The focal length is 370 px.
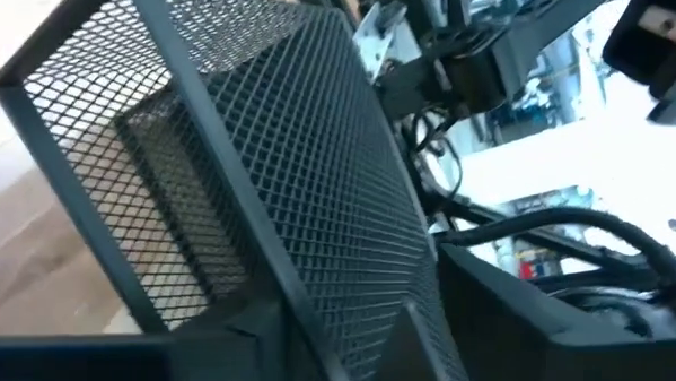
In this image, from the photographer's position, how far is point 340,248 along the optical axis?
112mm

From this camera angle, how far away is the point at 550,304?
6.8 cm

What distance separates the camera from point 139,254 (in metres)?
0.159

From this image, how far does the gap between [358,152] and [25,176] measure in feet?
0.392

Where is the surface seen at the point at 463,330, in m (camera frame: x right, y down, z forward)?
(0.030, 0.034, 0.087)

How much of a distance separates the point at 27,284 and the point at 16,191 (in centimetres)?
3.2

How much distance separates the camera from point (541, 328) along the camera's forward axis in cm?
6.0

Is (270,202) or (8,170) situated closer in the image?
(270,202)

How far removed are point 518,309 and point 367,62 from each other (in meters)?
0.374

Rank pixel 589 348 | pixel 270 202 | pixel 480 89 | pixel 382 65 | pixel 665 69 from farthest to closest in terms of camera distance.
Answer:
pixel 382 65 → pixel 480 89 → pixel 665 69 → pixel 270 202 → pixel 589 348

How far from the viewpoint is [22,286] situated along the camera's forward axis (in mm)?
120

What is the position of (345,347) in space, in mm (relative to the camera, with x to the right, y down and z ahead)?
(2, 42, 97)

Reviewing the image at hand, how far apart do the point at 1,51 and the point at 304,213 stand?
0.429ft

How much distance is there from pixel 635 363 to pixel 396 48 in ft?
1.495

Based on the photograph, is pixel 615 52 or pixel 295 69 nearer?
pixel 295 69

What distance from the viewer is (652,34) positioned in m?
0.193

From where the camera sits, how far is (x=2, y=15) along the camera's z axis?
13.8 cm

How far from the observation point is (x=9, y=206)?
0.406ft

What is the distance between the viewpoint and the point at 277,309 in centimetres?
6.8

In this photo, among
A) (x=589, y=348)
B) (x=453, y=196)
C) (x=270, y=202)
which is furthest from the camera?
(x=453, y=196)

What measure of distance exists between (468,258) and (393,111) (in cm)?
33.3

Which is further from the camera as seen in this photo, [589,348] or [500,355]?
[500,355]

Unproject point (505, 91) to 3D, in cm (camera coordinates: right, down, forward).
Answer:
(16.6, -9.8, 36.0)
